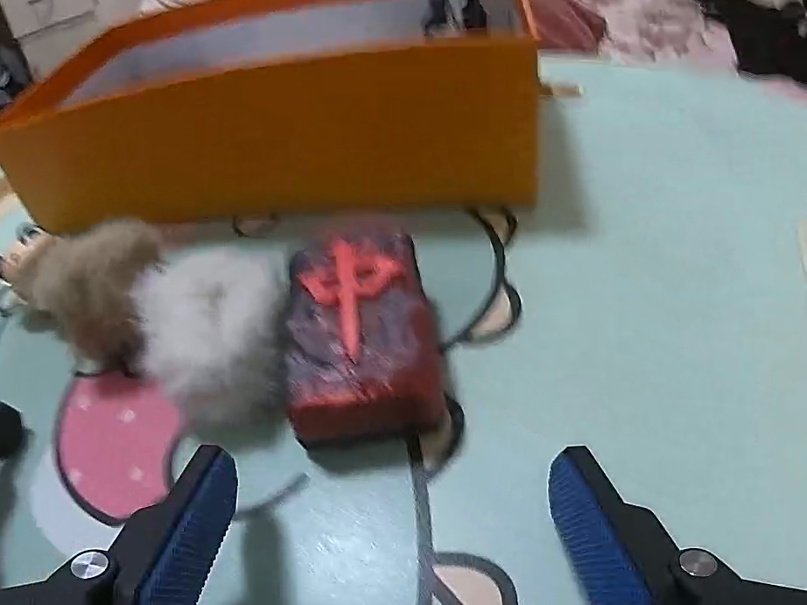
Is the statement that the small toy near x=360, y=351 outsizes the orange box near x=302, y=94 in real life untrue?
yes
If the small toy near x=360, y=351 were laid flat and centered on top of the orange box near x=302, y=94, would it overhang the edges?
no
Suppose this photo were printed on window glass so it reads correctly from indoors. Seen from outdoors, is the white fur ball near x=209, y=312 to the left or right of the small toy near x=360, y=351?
right
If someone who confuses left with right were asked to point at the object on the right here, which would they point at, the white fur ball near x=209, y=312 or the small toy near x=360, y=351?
the white fur ball
